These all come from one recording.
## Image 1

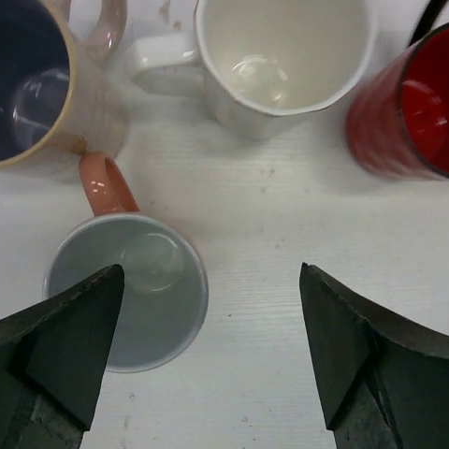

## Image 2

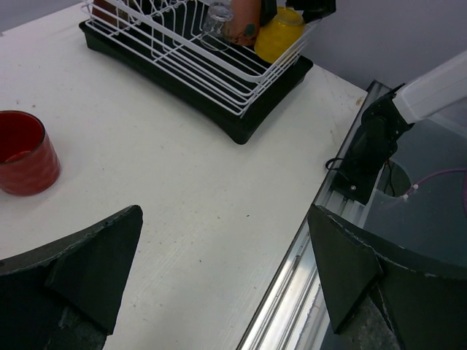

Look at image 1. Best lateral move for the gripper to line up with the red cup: right.
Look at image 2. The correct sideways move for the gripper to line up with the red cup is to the left.
